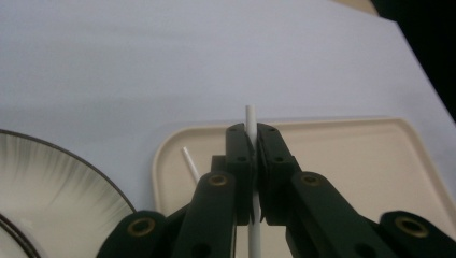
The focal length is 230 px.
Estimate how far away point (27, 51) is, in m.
0.16
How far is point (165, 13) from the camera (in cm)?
22.8
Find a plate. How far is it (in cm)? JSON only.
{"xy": [63, 203], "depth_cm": 12.4}
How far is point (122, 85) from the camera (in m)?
0.18
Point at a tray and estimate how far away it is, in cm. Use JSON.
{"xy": [366, 153], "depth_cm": 28.6}
